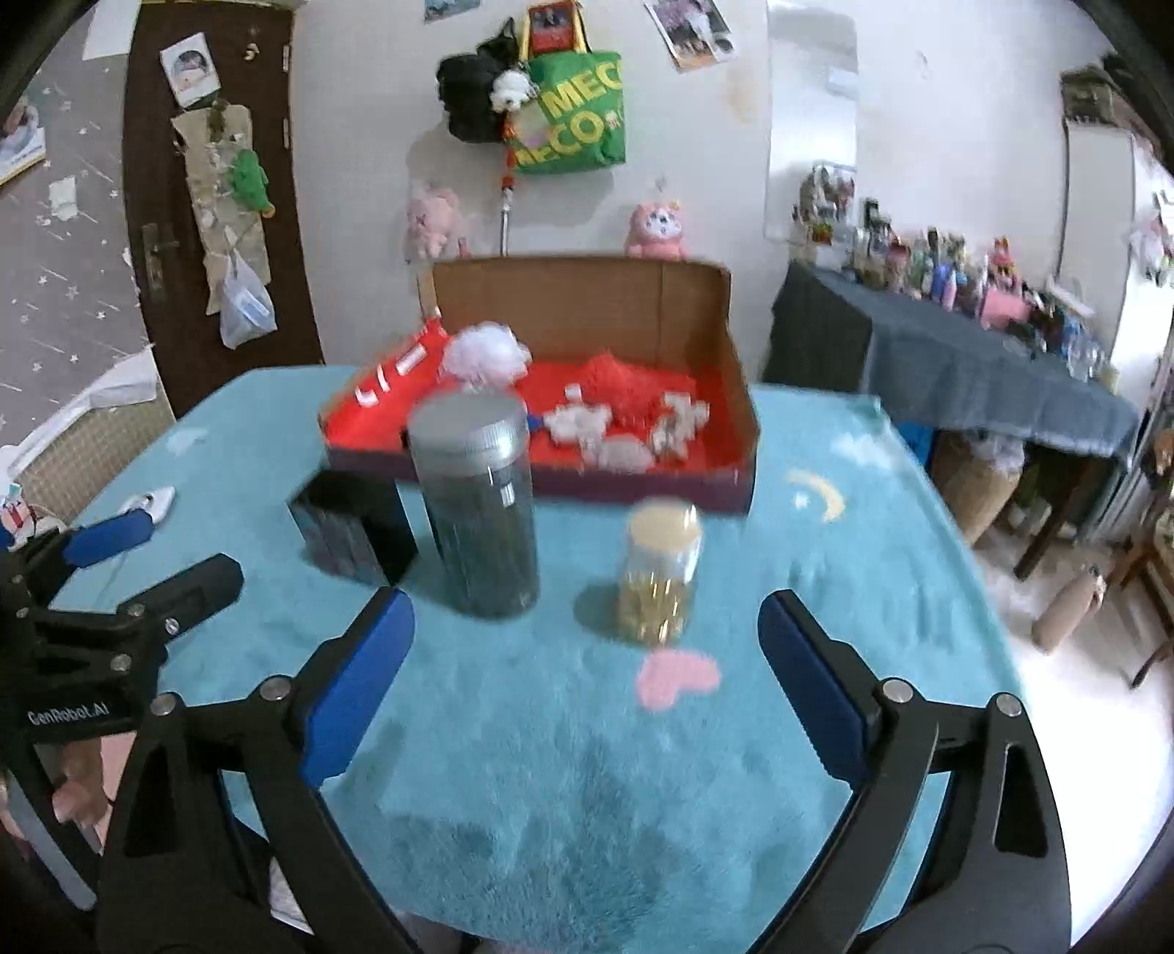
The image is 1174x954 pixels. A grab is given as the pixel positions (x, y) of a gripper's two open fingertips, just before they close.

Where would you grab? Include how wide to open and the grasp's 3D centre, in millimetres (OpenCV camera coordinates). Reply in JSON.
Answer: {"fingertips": [[601, 561], [715, 577]], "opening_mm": 61, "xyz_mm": [39, 53, 229]}

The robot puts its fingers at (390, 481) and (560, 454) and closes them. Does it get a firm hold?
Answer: Yes

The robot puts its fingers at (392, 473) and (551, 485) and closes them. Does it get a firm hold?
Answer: Yes

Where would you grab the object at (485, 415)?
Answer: [[398, 479], [549, 451]]

